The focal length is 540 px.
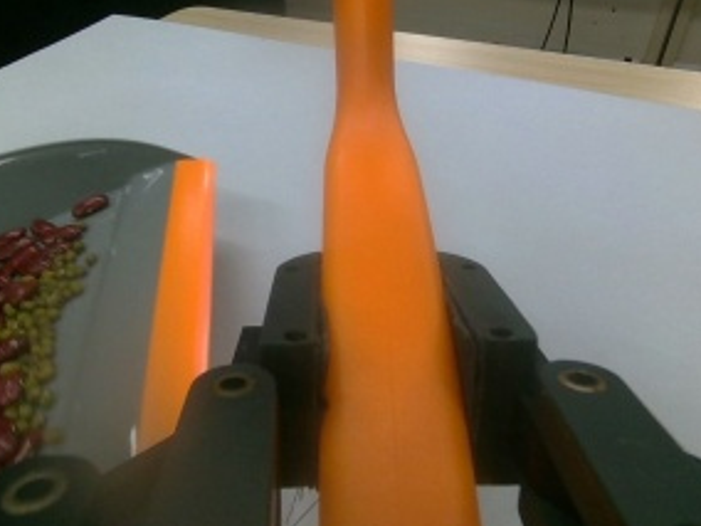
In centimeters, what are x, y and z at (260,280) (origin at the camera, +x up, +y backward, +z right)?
(-0.8, -23.9, -4.1)

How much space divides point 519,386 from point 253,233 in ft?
0.662

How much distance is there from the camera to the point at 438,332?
0.089 meters

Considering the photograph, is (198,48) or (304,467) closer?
(304,467)

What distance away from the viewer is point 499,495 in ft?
0.533

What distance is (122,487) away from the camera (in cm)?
6.3

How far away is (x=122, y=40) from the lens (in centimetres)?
48.0

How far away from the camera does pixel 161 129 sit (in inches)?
13.86

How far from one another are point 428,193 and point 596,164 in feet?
0.300

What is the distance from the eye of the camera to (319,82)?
1.260 feet

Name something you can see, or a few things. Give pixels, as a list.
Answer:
- orange lip [183, 277]

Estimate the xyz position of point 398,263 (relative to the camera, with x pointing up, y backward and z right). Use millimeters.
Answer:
(0, -100, 9)

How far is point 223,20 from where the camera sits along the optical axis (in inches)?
21.99

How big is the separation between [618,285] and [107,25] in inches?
20.39

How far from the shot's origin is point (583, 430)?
0.062 m

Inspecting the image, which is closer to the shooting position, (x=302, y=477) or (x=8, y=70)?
(x=302, y=477)

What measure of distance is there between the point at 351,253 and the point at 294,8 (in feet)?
5.345

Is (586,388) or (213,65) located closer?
(586,388)
